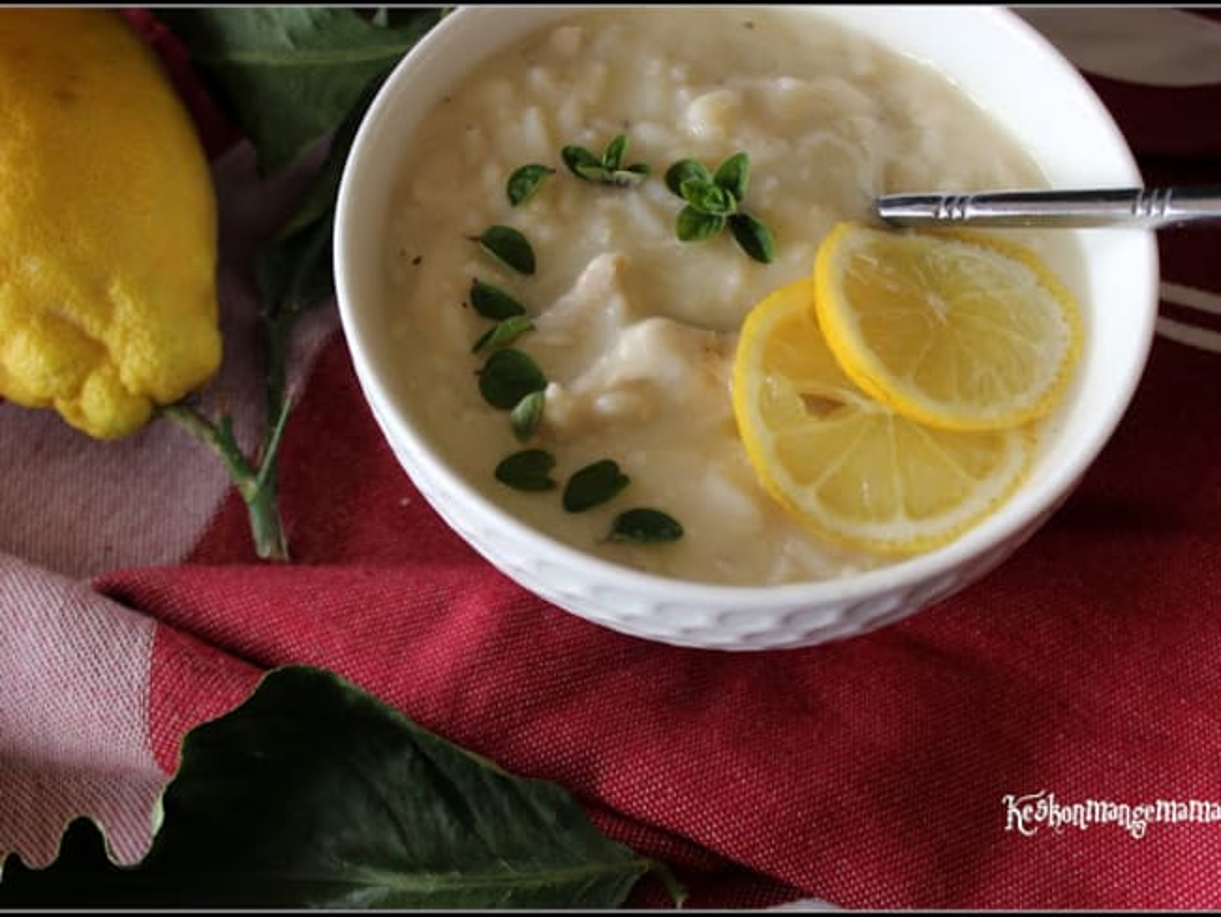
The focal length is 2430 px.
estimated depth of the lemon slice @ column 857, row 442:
42.2 cm
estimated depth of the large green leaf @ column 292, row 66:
51.6 cm
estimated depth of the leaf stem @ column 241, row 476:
49.3 cm
